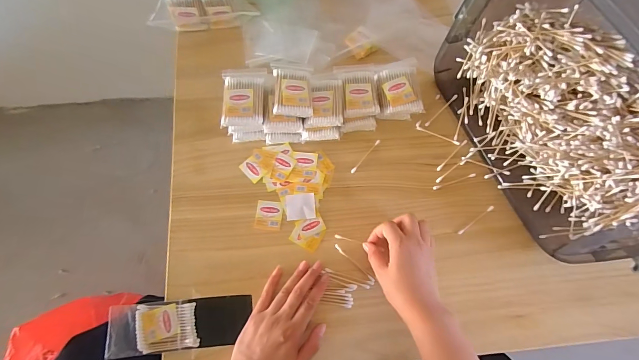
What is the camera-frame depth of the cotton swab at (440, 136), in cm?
54.0
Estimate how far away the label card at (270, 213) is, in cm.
50.1
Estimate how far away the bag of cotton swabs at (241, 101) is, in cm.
49.2
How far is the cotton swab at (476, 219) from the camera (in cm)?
49.9
